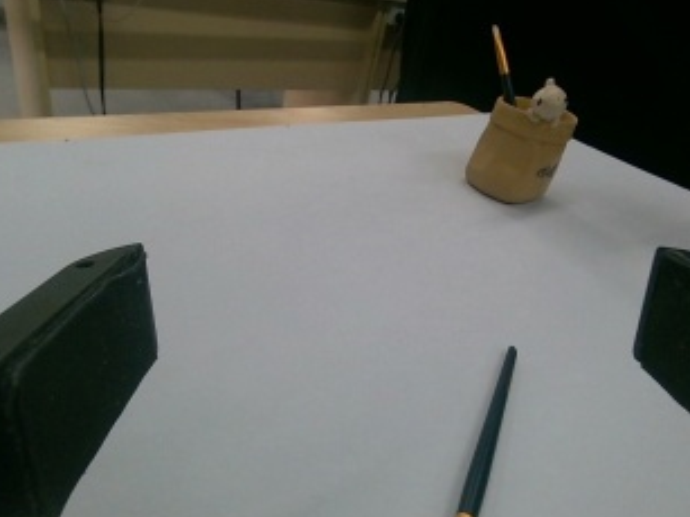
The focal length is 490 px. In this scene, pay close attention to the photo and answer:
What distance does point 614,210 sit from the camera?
0.47 m

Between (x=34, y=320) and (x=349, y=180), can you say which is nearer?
(x=34, y=320)

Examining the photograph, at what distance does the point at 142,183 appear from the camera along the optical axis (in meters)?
0.34

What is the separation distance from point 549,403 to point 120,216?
264 mm

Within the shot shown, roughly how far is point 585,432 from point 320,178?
26.4cm

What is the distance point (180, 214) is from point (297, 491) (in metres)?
0.20

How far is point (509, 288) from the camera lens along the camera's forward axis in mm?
318

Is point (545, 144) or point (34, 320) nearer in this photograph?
point (34, 320)

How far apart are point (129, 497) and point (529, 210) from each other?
38.2 cm

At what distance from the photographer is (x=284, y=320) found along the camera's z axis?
25.1cm

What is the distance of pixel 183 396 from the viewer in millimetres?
201

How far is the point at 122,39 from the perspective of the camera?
1.40 m

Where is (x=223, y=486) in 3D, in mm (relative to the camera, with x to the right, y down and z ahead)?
(-43, 81, 173)

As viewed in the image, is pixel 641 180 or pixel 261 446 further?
pixel 641 180

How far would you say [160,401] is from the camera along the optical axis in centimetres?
19.6

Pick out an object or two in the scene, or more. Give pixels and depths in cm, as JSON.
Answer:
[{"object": "brush", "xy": [486, 443], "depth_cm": 20.3}]

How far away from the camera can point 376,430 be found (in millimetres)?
207

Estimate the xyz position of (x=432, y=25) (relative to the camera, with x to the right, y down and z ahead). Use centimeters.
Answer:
(26.9, -71.3, 148.6)
